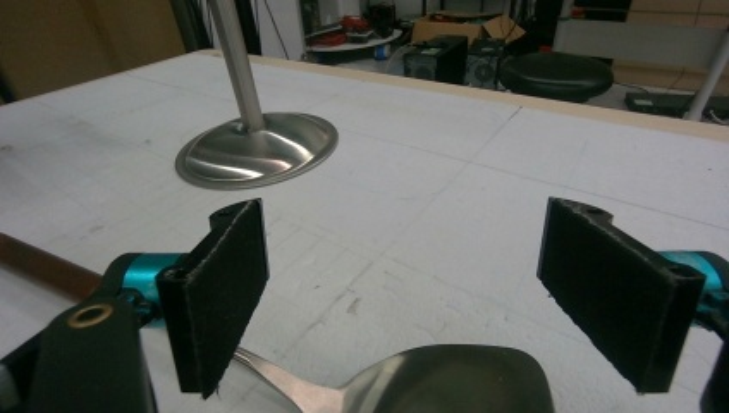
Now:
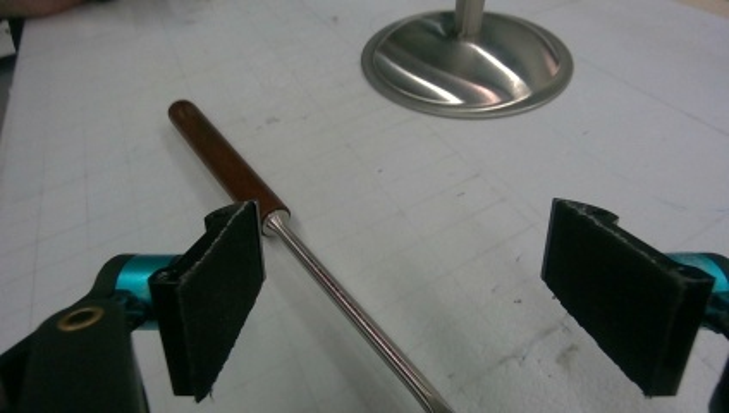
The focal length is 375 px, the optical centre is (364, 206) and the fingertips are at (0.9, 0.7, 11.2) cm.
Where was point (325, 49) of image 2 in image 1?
[141, 164]
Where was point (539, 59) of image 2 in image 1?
[313, 131]
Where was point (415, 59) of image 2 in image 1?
[221, 153]
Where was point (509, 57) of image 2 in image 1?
[293, 134]
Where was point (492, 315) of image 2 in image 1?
[300, 302]
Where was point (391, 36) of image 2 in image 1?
[199, 143]
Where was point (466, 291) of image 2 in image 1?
[279, 294]
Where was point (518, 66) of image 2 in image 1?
[300, 138]
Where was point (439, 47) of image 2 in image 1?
[239, 140]
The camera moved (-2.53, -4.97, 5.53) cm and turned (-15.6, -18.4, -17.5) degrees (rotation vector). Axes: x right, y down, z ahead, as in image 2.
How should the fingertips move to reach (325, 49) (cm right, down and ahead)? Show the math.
Same point in image 1: (141, 164)
Lens distortion: small
Corrected for the turn = (141, 164) rotated by (15.6, 18.4, 17.5) degrees = (305, 20)
Shift in y = 20 - 49 = -29 px
Pixels from centre = 20 - 206 = -186 px
Depth = (focal length × move down - pixels from centre × move ahead) / shift = (375 × (-4.97) - (-186) × 5.53) / (-29) = (-1863.75 - (-1028.58)) / (-29) = -835.17 / (-29) = 28.8 cm
Right of the camera = (x - centre x) × depth / focal length = (325 - 364) × 28.8 / 375 = -3.0 cm
Down from the camera = (y - centre y) × depth / focal length = (49 - 206) × 28.8 / 375 = -12.1 cm
From the fingertips = (right, down, depth) - fingertips = (-3.0, -12.1, 28.8) - (0.9, 0.7, 11.2) = (-3.9, -12.8, 17.6) cm
Between the fingers? no
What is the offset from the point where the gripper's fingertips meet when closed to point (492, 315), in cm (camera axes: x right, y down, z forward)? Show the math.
Same point in image 1: (300, 302)
Lens distortion: small
Corrected for the turn = (300, 302) rotated by (15.6, 18.4, 17.5) degrees = (411, 194)
Shift in y = 194 - 315 = -121 px
Pixels from centre = 194 - 206 = -12 px
Depth = (focal length × move down - pixels from centre × move ahead) / shift = (375 × (-4.97) - (-12) × 5.53) / (-121) = (-1863.75 - (-66.36)) / (-121) = -1797.39 / (-121) = 14.9 cm
Right of the camera = (x - centre x) × depth / focal length = (492 - 364) × 14.9 / 375 = 5.1 cm
Down from the camera = (y - centre y) × depth / focal length = (315 - 206) × 14.9 / 375 = 4.3 cm
From the fingertips = (right, down, depth) - fingertips = (5.1, 4.3, 14.9) - (0.9, 0.7, 11.2) = (4.2, 3.6, 3.7) cm
Between the fingers? no
